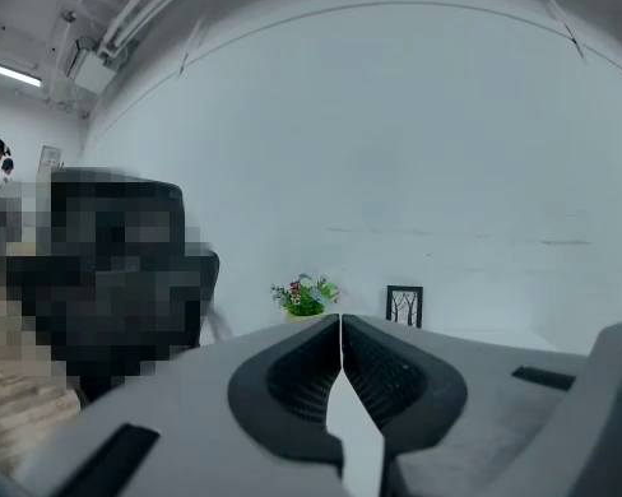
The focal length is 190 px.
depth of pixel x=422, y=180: 19.8 inches.
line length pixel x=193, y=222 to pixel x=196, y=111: 25.7 inches.
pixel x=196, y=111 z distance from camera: 35.0 inches.
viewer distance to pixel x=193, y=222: 36.0 inches.
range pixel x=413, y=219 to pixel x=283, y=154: 20.7 inches.
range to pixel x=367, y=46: 19.7 inches.
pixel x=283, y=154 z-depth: 26.8 inches.
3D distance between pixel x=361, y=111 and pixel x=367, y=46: 13.4 inches.
